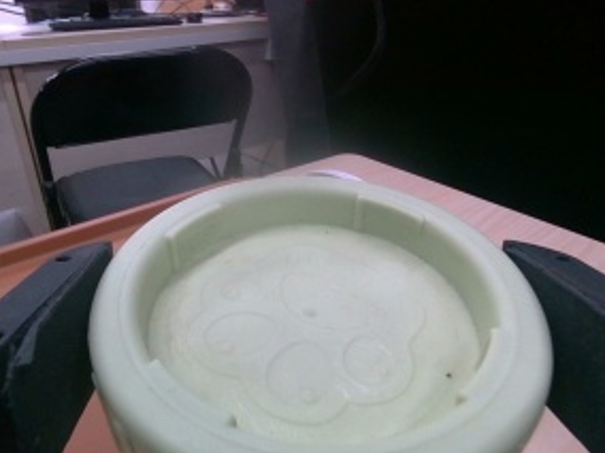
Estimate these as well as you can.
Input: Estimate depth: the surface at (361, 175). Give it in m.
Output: Roughly 0.640m.
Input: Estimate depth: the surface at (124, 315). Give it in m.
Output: Roughly 0.072m.
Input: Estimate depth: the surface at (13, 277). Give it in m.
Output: Roughly 0.245m.
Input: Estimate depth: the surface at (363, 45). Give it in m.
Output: Roughly 1.518m.
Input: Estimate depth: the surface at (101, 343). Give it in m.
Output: Roughly 0.068m.
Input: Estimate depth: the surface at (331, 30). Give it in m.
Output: Roughly 1.459m.
